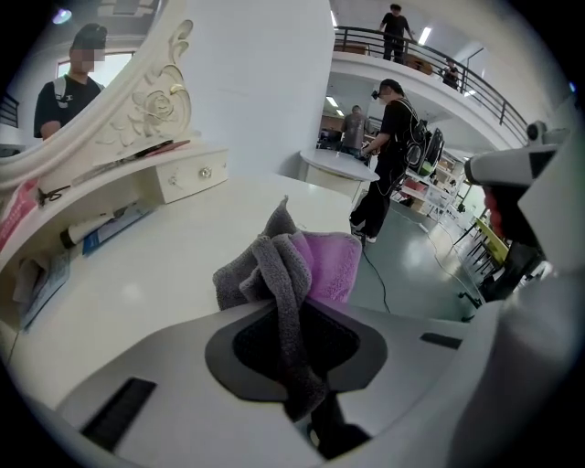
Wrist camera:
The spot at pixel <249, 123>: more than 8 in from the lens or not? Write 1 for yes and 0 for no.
1
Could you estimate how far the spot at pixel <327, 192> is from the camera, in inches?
14 in or so.
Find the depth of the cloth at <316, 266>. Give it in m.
0.12 m.
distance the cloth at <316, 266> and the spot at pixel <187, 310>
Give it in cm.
About 12 cm.
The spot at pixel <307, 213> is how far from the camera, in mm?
About 251 mm from the camera.
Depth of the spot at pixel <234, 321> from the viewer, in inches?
3 in or so.
